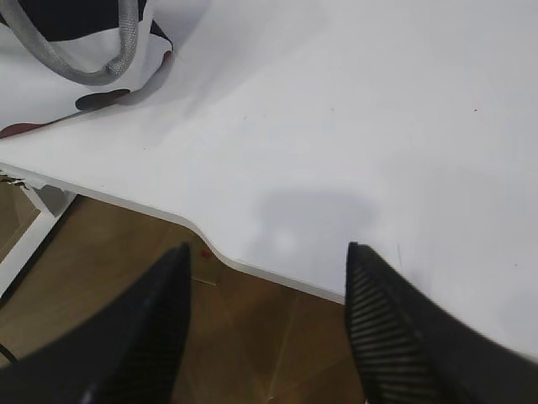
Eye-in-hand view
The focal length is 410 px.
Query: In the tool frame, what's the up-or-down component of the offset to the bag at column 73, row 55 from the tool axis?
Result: 2.7 cm up.
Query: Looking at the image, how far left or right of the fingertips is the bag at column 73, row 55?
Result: 16.6 cm to the left.
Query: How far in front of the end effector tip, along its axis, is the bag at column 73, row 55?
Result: Approximately 28.9 cm.
